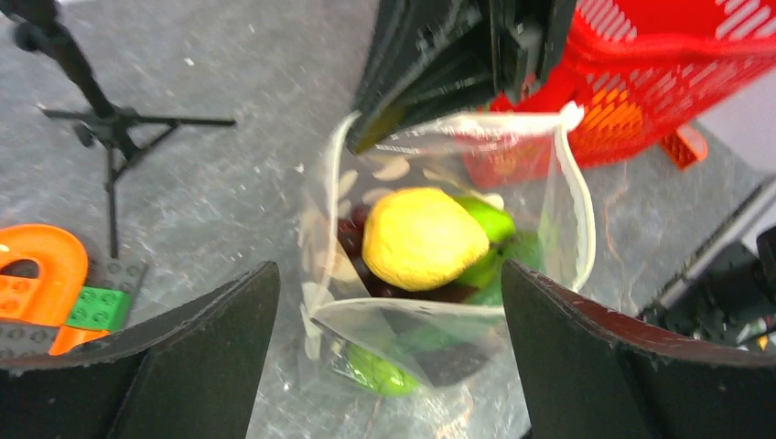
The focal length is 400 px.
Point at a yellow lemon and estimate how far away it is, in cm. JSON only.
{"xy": [426, 240], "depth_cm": 25.4}
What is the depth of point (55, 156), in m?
0.393
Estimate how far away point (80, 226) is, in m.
0.367
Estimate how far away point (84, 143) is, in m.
0.343
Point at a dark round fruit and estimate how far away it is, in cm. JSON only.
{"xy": [351, 240], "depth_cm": 28.8}
